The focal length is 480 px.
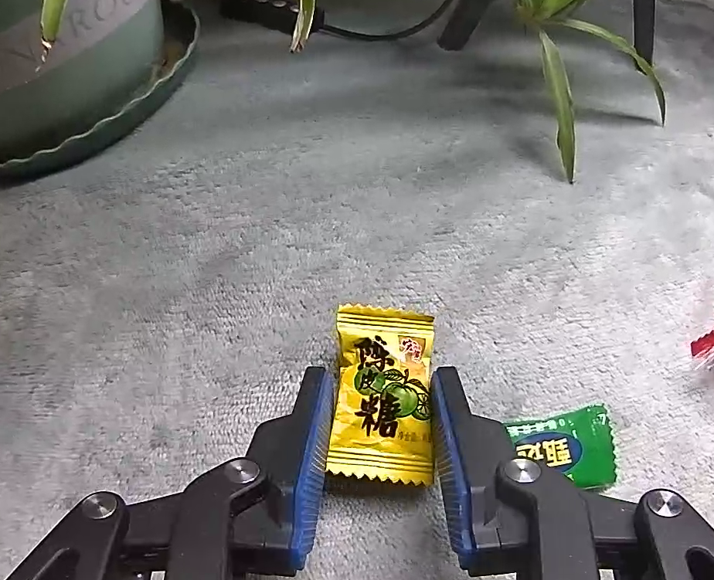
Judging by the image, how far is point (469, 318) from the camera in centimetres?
14.7

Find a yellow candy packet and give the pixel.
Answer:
(383,402)

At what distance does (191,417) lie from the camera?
0.428ft

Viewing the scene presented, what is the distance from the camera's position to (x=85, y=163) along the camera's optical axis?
7.28 inches

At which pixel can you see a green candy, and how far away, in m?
[569,442], 0.121 m

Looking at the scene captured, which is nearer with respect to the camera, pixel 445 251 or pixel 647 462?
pixel 647 462

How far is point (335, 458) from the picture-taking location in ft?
0.381

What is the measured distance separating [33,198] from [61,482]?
12.6 centimetres

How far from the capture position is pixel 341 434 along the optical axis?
0.391ft

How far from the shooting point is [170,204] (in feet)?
0.563

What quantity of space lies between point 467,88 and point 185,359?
0.569ft

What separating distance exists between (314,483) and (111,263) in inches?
4.54

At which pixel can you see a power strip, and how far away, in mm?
(268, 13), 239 mm

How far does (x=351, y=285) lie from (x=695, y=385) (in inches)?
4.90

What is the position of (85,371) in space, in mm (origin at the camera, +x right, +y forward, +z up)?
(-89, 136, -28)

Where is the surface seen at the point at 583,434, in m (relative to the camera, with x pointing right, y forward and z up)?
(0.065, 0.122, -0.043)

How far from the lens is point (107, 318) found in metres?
0.146

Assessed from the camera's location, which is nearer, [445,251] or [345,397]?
[345,397]

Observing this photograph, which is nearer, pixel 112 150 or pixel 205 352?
pixel 205 352

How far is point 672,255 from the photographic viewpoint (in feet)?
0.522

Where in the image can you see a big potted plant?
(41,30)
